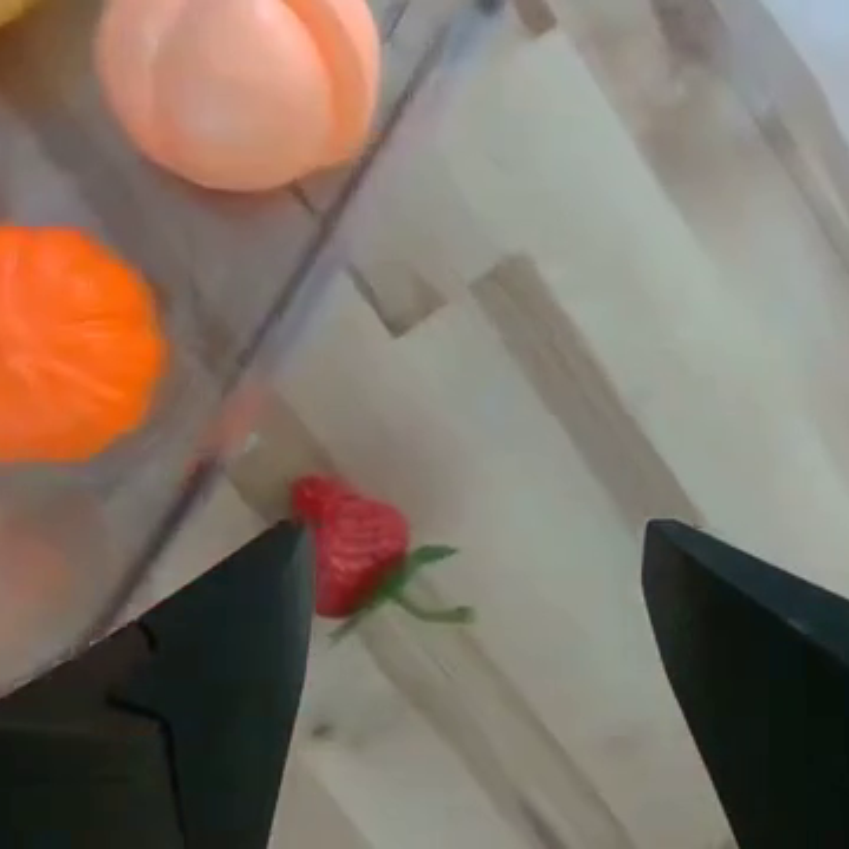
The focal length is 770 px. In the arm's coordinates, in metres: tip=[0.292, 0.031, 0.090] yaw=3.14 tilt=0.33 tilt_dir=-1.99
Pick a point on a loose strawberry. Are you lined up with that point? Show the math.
Loose strawberry: at (352, 543)
Going straight down, the gripper lands at: (415, 468)
Gap right in the image ≈ -0.018 m
Gap up in the image ≈ -0.014 m
Image right, in the arm's axes = (cos(yaw), sin(yaw)) = (cos(3.14), sin(3.14)) = (-1.000, 0.002)
Image up, in the arm's axes = (-sin(yaw), cos(yaw)) = (-0.002, -1.000)
Move = gap right × image right + gap up × image up = -0.018 × (-1.000, 0.002) + (-0.014) × (-0.002, -1.000) = (0.018, 0.014) m
Target = tip + move = (0.292, 0.031) + (0.018, 0.014) = (0.310, 0.045) m
Distance to move = √(0.018² + 0.014²) = 0.023 m
Lined up (within 0.02 m)? 0.023 ≥ 0.02, so no
